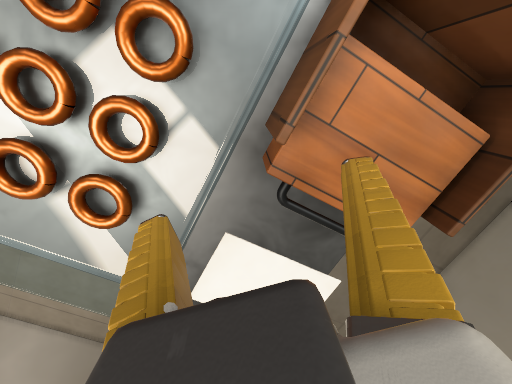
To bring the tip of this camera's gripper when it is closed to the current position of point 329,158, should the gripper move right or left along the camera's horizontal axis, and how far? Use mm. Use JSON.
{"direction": "right", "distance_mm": 62}

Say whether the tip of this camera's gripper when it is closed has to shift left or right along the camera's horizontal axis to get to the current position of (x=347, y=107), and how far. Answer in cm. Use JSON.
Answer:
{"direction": "right", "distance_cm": 7.2}

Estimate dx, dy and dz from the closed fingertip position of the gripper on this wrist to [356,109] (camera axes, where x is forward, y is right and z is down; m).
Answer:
(0.021, 0.079, -0.074)

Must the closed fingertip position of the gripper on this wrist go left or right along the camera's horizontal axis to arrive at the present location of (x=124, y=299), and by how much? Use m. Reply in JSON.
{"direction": "left", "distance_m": 0.051}

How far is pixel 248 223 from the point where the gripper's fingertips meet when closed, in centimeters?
13.1

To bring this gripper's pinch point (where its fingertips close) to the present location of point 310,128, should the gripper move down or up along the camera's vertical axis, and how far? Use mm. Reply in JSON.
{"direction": "up", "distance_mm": 60}

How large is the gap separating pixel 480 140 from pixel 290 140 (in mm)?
163

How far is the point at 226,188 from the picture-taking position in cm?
27.7

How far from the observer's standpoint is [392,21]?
21.4cm

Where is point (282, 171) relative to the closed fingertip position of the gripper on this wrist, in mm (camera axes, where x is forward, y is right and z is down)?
(37, 22, -27)

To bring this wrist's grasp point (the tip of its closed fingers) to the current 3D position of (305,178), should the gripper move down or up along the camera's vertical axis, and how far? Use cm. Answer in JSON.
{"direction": "up", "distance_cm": 2.1}

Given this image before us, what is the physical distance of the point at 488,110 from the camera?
0.726ft

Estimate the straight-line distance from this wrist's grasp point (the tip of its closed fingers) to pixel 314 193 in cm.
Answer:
7.1

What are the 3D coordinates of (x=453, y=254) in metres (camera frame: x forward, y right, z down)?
(1.330, 1.096, 0.347)

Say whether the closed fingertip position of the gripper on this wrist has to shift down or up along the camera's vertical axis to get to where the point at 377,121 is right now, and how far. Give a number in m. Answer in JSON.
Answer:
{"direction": "up", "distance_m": 0.066}

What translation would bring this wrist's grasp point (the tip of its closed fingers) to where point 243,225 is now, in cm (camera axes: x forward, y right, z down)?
(12.8, -1.6, 3.3)

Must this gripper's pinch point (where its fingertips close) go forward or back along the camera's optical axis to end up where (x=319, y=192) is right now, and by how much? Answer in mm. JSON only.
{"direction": "forward", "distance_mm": 47}

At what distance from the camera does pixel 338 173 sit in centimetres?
21.0

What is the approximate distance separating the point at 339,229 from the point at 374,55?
15.6 cm

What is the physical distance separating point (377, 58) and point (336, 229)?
0.155 m
